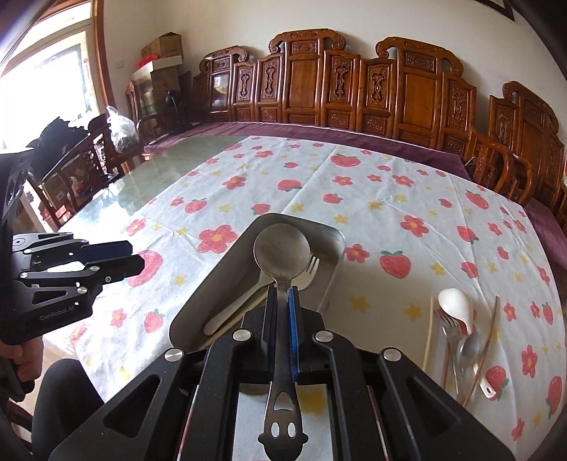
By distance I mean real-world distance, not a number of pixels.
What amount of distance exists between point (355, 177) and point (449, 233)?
0.24 m

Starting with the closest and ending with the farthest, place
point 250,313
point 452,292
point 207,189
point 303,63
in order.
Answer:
point 250,313, point 452,292, point 207,189, point 303,63

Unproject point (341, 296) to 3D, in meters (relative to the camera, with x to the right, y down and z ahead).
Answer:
(0.072, 0.070, 0.255)

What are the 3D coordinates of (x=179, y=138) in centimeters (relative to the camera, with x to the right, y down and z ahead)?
(-70.7, -69.2, 126.5)

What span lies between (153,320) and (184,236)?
0.532ft

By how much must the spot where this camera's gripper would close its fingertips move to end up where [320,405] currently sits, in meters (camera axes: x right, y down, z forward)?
(0.036, 0.124, 0.034)

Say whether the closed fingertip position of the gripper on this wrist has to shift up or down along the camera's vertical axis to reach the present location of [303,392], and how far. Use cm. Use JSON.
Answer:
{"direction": "down", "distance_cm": 11.4}

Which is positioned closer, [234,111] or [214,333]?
[214,333]

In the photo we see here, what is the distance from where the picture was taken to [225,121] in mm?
1498

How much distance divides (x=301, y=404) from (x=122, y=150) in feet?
6.26

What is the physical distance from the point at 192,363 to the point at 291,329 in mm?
44

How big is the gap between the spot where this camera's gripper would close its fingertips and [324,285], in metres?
0.15

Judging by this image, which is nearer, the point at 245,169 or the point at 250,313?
the point at 250,313

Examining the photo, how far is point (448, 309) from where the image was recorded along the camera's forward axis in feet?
0.67

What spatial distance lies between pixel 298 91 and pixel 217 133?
583 millimetres

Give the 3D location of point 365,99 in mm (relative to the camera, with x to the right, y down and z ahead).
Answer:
(471, -790, 985)

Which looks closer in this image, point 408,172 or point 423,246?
point 423,246

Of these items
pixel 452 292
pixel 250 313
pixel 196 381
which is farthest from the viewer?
pixel 452 292

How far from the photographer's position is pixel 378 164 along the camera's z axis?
1.686ft

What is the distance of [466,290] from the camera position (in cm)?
22.9

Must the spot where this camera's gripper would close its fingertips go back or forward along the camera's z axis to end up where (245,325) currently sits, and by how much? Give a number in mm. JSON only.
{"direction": "back", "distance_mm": 39}

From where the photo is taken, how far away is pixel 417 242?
1.007ft

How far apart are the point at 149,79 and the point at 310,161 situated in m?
1.75

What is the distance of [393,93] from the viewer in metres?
0.89

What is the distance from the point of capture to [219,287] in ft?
0.81

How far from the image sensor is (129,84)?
1165 mm

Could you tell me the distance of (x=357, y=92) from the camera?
985mm
